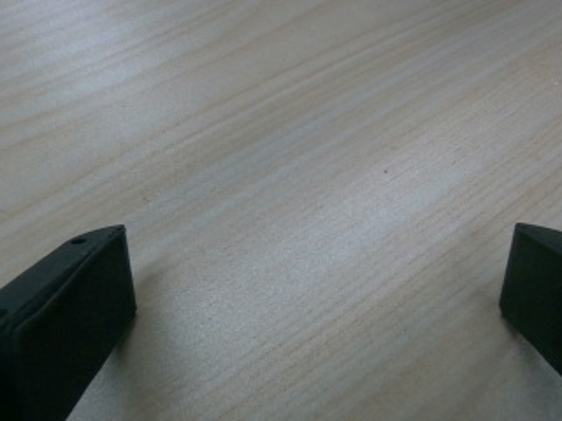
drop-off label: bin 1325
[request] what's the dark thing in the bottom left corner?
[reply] a black gripper finger
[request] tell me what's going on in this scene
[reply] the camera is looking down at a pale wood-grain surface with nothing sitting on it apart from a tiny dark speck. two black gripper fingers poke in from the lower left and right edges, held apart with nothing between them.
[request] distance from pixel (536, 149) to pixel (194, 283)? [cm] No need to be exact.
[reply] 14
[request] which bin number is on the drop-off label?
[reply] bin 1325
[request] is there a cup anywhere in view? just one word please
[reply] no
